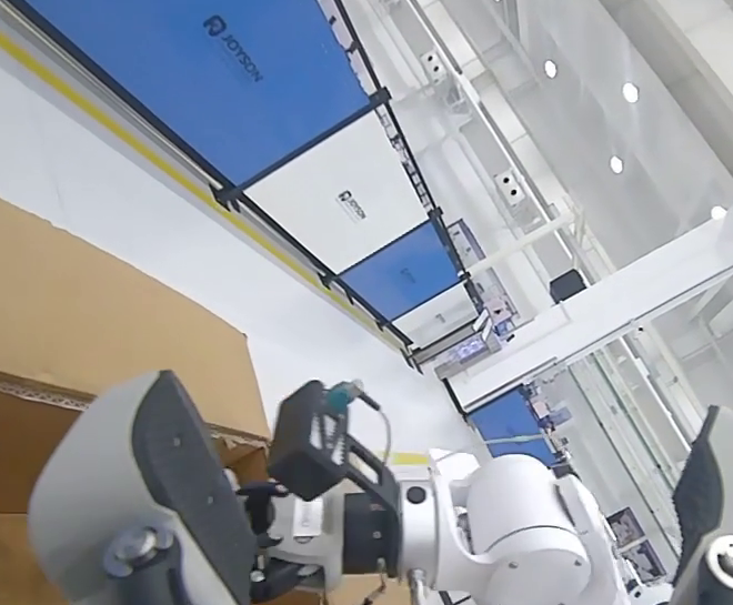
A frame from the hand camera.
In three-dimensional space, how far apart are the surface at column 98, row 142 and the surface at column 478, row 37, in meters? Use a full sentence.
The Euclidean distance from the surface at column 98, row 142 to the surface at column 478, row 37 measures 7.257 m.
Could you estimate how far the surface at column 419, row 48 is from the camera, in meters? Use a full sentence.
Seen from the camera, the surface at column 419, row 48 lies at a depth of 7.829 m.
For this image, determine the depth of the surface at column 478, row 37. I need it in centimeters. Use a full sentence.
From the lens, the surface at column 478, row 37 is about 819.2 cm away.
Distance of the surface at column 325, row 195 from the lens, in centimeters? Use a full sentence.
The camera is separated from the surface at column 325, row 195 by 355.3 cm.
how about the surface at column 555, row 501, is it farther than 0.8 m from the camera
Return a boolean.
False
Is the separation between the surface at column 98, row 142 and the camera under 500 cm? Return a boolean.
True
